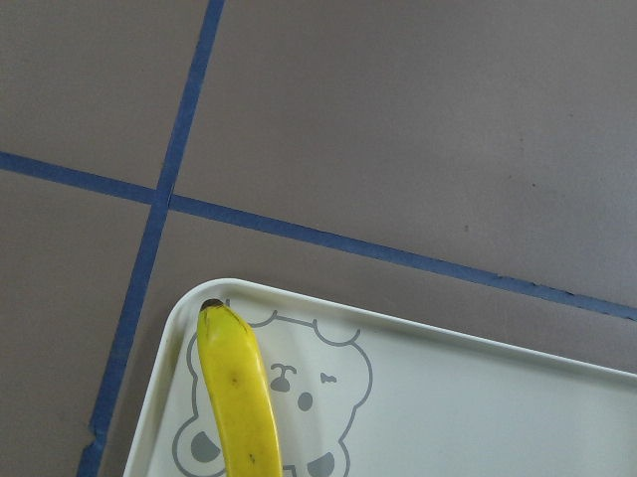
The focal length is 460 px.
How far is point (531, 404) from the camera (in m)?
0.316
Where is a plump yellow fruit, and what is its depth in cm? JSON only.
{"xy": [235, 378], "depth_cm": 23.2}
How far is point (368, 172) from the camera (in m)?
0.319
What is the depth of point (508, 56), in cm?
37.3
